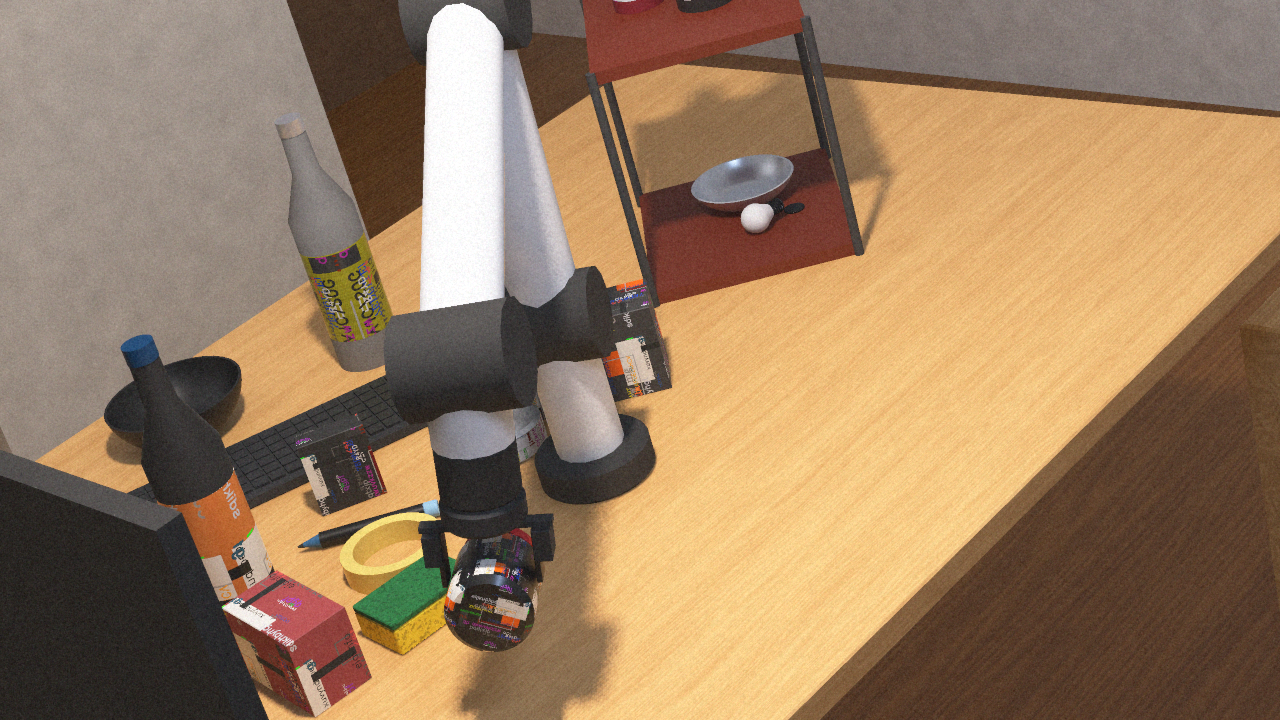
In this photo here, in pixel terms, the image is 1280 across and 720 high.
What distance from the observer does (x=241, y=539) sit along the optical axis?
205.2 cm

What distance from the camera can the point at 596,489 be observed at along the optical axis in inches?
83.33

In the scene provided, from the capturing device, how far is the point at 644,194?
2694 millimetres

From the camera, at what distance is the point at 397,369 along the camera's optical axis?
1.699m

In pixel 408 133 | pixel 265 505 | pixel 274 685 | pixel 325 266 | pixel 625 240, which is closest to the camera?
pixel 274 685

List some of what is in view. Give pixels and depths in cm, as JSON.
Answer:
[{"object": "box", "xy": [297, 642], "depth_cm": 190.5}, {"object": "sponge", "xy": [405, 607], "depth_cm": 198.9}]

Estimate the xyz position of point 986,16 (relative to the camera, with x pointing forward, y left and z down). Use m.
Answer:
(4.991, -0.784, -0.777)

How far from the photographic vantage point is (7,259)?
3.576m

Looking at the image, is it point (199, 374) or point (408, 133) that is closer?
point (199, 374)

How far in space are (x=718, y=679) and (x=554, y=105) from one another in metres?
3.927

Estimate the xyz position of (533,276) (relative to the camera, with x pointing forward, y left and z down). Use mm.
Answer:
(2041, 98, -77)

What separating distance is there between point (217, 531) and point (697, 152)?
99.0 cm

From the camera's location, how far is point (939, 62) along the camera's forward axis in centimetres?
516.4

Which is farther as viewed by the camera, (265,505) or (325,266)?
(325,266)

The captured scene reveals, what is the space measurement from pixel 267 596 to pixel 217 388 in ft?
1.912

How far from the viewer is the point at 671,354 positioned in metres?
2.351

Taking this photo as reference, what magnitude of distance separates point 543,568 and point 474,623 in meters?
0.075

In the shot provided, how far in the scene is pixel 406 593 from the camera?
2.009 m
